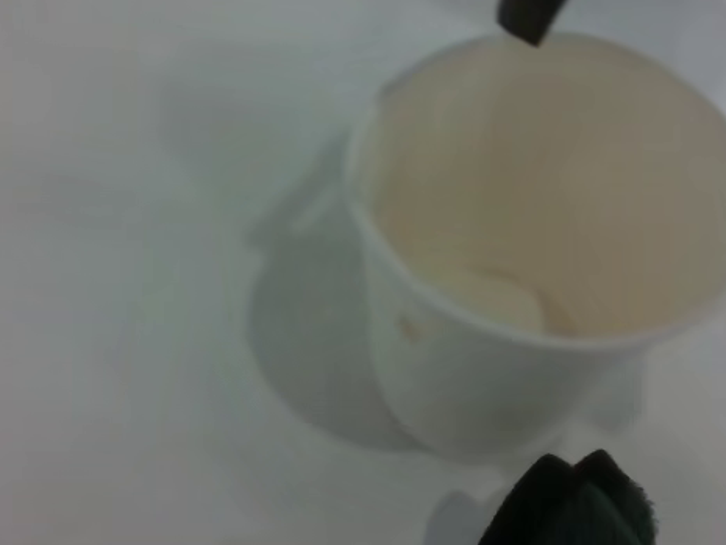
Input: How far is pixel <272, 158> from where the picture was taken?
Output: approx. 27.3 cm
Input: Tell me the distance between the camera and pixel <693, 405>.
Output: approx. 24.5 cm
Input: I'd like the distance from the camera to pixel <400, 448>.
Output: approx. 23.2 cm
Input: So how far away from us is pixel <211, 539> in this picture?
Output: approx. 21.7 cm
